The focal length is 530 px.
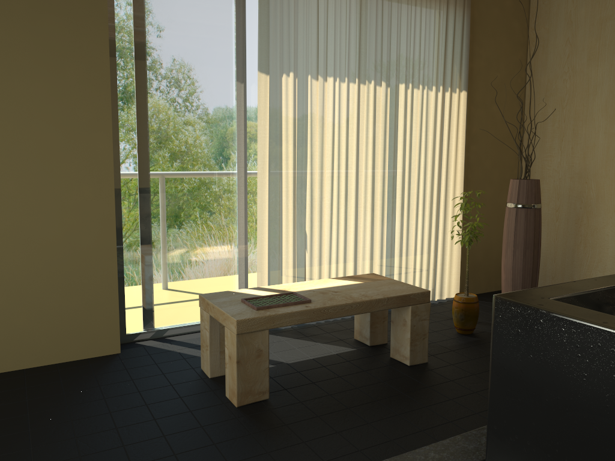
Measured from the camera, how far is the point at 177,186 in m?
3.26

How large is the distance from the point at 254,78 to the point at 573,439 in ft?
9.30

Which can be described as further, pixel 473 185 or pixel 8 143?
pixel 473 185

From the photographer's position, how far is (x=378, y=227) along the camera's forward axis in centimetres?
380

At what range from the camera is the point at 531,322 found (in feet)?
4.19

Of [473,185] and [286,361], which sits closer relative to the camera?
[286,361]

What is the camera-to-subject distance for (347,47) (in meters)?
3.51

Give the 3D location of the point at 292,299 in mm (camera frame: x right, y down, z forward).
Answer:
(-76, 384, 2641)

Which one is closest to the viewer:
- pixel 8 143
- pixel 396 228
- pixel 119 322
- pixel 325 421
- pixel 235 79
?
pixel 325 421

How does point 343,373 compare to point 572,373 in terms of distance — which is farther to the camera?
point 343,373

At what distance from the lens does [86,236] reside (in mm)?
2868

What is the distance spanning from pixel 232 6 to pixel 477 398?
2.63m

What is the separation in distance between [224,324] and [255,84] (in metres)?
1.71

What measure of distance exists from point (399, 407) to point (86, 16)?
2479mm

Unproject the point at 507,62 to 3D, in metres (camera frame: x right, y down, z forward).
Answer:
(1.61, -1.29, 4.29)

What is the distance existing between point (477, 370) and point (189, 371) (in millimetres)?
1502

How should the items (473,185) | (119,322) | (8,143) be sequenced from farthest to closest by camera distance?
1. (473,185)
2. (119,322)
3. (8,143)

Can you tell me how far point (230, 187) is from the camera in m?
3.42

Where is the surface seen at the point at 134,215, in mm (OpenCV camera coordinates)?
(-1021, -39, 3149)

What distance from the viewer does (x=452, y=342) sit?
3224 millimetres

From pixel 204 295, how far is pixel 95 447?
905mm

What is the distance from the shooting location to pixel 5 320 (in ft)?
8.93

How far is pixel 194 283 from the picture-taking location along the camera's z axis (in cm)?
337
